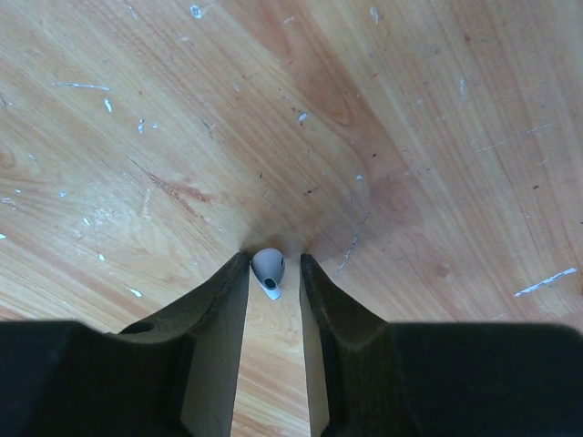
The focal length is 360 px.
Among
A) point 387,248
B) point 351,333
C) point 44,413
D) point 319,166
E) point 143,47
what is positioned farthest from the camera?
point 387,248

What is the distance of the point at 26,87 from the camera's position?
0.104m

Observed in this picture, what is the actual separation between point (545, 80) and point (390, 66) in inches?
1.72

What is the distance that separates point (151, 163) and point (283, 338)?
0.396 ft

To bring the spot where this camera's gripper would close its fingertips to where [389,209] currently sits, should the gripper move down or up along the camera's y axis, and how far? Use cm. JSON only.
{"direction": "up", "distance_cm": 2.2}

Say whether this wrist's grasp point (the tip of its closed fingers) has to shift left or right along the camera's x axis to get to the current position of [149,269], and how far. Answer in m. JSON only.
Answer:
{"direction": "left", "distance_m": 0.056}

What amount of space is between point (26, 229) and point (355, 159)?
0.441 feet

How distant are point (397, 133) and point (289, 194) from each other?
0.042 m

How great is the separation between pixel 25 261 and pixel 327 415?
154mm

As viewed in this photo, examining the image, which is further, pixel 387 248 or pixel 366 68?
pixel 387 248

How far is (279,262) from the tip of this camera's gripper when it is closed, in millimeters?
5

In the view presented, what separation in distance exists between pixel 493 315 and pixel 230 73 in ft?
0.542

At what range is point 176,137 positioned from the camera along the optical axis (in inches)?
4.47

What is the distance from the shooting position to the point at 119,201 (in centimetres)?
13.2

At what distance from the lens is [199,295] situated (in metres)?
0.098

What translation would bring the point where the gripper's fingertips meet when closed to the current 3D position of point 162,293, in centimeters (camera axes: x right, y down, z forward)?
(-5.4, 1.8, 2.1)

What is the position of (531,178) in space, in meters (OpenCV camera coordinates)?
(0.083, -0.013, 0.119)

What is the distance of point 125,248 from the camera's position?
150 millimetres

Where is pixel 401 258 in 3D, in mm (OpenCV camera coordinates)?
(47, 18, 148)

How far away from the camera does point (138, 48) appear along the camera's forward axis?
0.313ft

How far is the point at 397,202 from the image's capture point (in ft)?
0.421

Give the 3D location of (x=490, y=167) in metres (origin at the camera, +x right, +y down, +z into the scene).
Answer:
(0.067, -0.016, 0.117)

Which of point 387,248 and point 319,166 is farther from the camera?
point 387,248

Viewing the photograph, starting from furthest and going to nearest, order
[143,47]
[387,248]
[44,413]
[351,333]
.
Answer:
[387,248] > [143,47] > [351,333] > [44,413]

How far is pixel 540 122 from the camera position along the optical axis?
106 millimetres

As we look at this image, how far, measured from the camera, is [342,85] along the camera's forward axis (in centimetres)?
10.0

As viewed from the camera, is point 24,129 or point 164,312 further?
point 24,129
